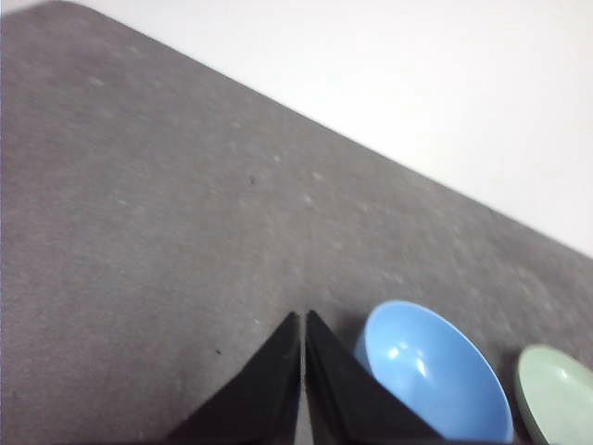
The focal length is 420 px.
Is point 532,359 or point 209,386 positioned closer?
point 209,386

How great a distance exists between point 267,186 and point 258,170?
0.033m

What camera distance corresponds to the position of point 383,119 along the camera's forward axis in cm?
74.8

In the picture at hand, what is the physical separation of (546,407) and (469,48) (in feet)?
1.720

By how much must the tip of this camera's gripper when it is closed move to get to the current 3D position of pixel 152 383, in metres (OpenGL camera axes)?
(-0.097, -0.072, -0.145)

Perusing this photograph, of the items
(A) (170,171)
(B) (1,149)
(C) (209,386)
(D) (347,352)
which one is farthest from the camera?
(A) (170,171)

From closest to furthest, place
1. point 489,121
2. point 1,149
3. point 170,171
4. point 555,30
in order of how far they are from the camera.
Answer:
point 1,149, point 170,171, point 555,30, point 489,121

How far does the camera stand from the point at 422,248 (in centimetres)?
58.8

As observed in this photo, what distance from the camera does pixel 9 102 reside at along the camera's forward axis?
39.3cm

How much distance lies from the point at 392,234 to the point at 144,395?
15.64 inches

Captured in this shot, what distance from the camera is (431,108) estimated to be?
73.7 cm

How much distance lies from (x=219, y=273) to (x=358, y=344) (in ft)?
0.433

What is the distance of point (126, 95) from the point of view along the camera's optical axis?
0.506 m

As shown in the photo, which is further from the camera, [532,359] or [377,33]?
[377,33]

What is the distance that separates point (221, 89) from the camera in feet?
2.150

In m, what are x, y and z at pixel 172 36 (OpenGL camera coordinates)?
(-0.204, 0.292, -0.662)

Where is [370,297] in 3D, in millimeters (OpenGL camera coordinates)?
(71, -79, -449)

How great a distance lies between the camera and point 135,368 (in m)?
0.270

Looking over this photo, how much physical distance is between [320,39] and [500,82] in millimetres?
312

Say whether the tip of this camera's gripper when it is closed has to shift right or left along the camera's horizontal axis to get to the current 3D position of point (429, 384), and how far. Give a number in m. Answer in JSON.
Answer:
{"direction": "right", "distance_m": 0.110}

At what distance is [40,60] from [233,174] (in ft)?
0.808

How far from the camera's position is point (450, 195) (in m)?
0.816

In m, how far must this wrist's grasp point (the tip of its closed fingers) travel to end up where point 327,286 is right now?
0.305

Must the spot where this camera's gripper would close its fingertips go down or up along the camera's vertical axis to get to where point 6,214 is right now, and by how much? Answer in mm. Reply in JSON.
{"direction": "up", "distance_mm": 36}

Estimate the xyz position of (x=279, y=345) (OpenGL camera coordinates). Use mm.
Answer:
(-6, -29, -99)

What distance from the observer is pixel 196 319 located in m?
0.320

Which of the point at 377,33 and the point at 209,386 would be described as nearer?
the point at 209,386
